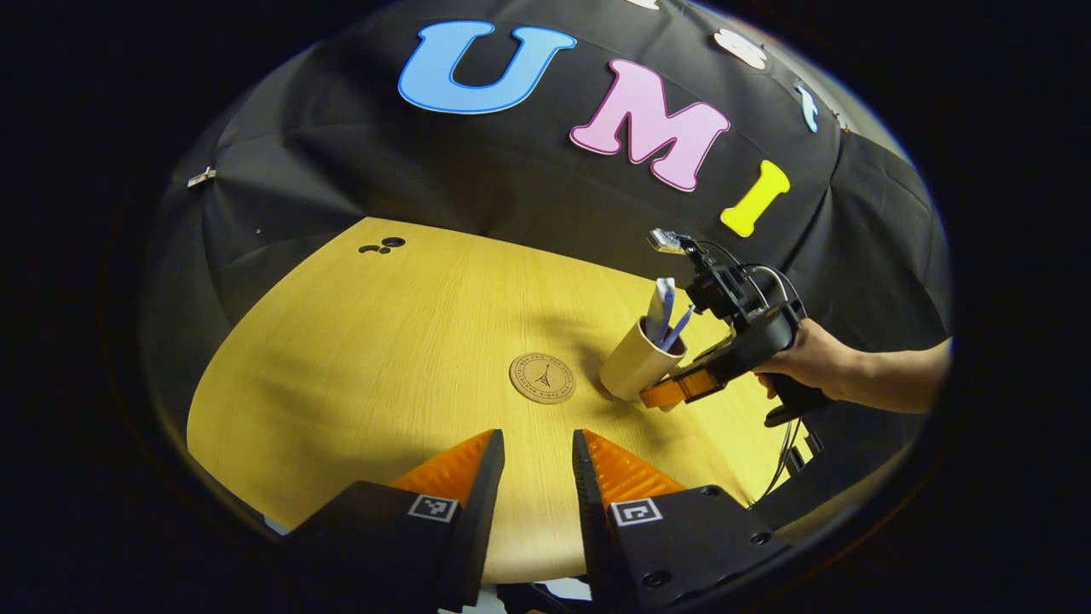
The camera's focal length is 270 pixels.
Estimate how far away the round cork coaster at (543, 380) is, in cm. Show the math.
Actual size ≈ 8.6 cm
Edge pixels: (509, 367), (573, 388)
Size in pixels = √((573 - 509)² + (388 - 367)²) = 67 px
Distance = focal length · actual size / size in pixels = 270 · 8.6 / 67 = 34.7 cm
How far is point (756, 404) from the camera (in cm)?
40.5
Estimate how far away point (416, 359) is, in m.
0.293
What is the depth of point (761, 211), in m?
0.588
